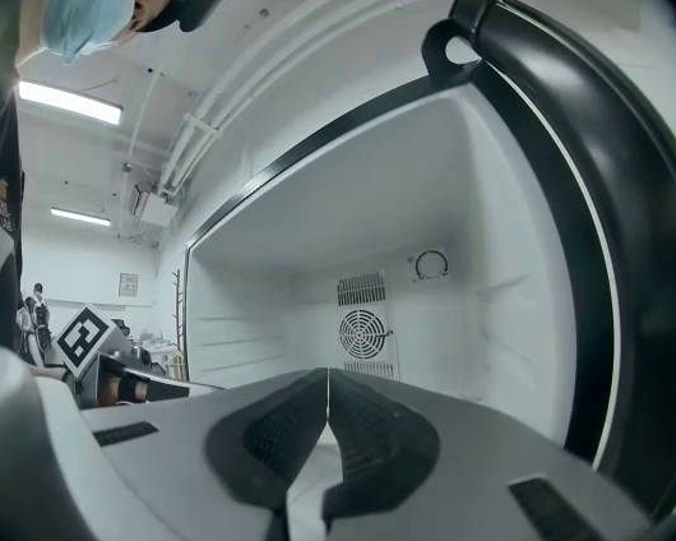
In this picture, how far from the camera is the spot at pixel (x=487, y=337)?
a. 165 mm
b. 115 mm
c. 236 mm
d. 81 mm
a. 165 mm
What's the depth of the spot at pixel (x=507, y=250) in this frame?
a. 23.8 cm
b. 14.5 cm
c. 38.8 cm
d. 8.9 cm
d. 8.9 cm
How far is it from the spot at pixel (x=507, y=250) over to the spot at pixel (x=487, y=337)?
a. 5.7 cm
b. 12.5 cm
b. 12.5 cm
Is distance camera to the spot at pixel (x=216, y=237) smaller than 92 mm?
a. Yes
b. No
b. No
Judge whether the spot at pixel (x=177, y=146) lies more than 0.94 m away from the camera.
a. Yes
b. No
a. Yes
